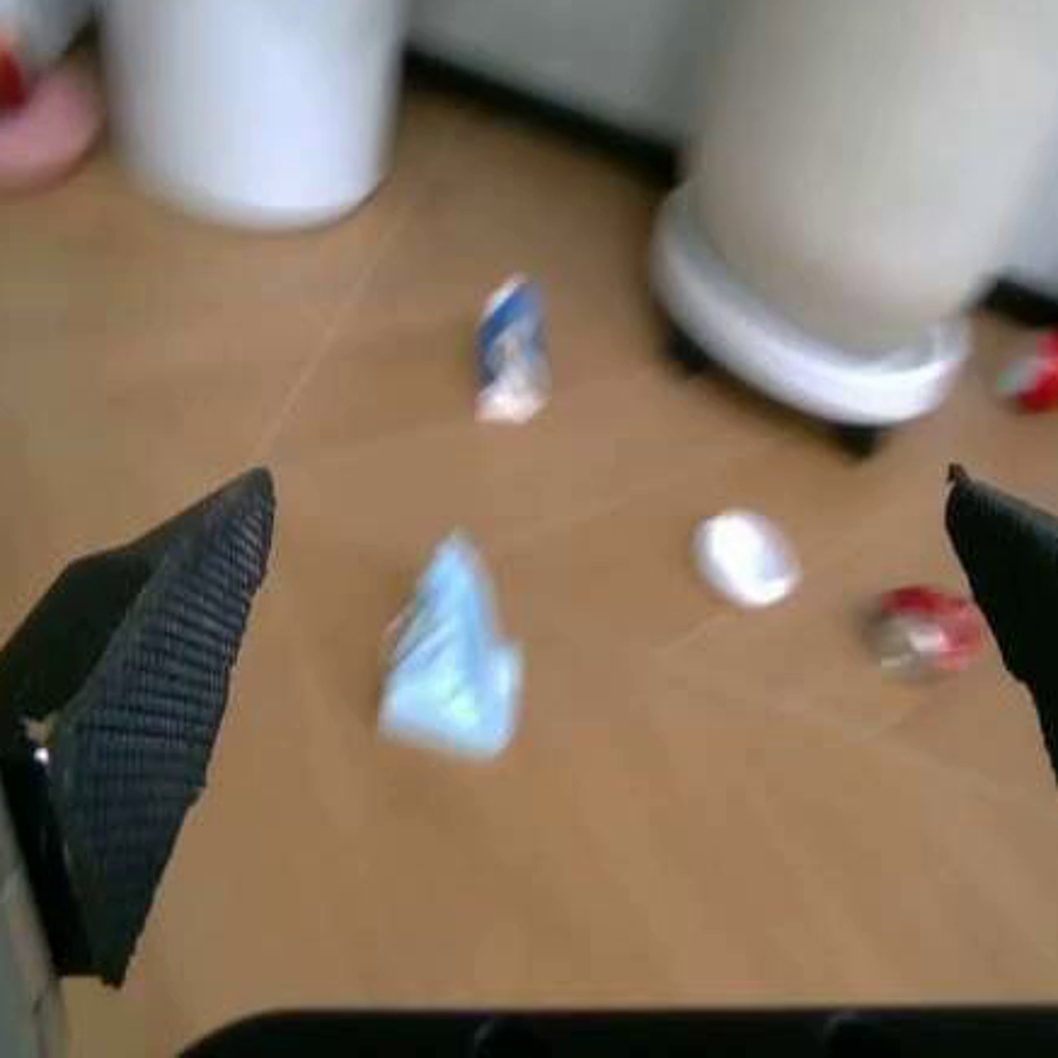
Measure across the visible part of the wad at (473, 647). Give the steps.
True size ≈ 10.8 cm
Opposite edges: (393, 632), (522, 656)
Size in the image = √((522 − 393)² + (656 − 632)²) = 131 px
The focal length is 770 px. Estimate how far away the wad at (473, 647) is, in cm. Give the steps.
Depth = focal length × true size / size in the image = 770 × 10.8 / 131 = 63.5 cm
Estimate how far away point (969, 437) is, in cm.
107.0
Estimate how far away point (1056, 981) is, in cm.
59.2
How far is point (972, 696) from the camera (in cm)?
76.2
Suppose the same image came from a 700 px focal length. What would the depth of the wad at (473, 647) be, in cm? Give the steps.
Depth = focal length × true size / size in the image = 700 × 10.8 / 131 = 57.7 cm
